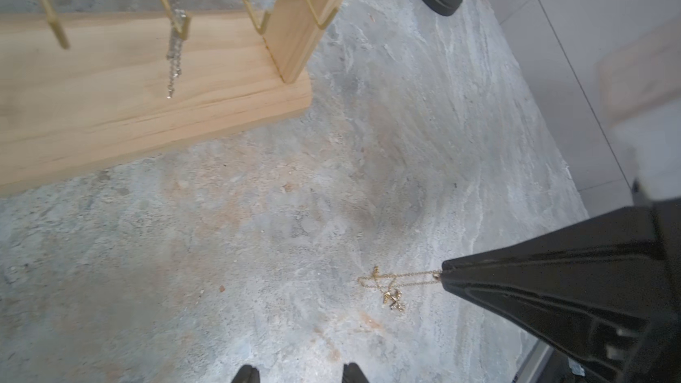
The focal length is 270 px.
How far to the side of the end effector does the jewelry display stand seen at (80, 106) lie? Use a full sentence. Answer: The lateral offset of the jewelry display stand seen at (80, 106) from the gripper fingertips is 4.8 inches to the left.
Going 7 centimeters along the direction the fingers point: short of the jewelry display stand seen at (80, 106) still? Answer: yes
